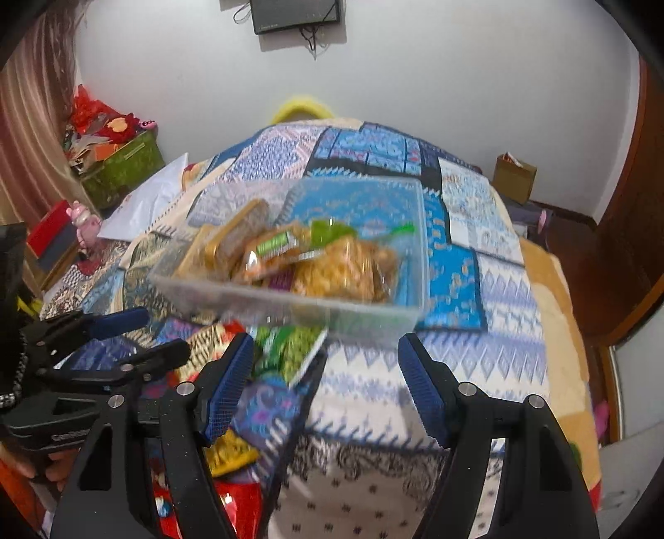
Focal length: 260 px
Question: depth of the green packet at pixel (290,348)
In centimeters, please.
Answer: 19.8

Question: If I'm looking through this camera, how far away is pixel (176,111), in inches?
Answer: 44.2

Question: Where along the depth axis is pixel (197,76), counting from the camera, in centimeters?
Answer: 96.2

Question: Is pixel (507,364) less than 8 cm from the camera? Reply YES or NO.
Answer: NO

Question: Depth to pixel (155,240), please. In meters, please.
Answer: 0.363

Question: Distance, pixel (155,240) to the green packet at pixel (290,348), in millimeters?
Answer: 328

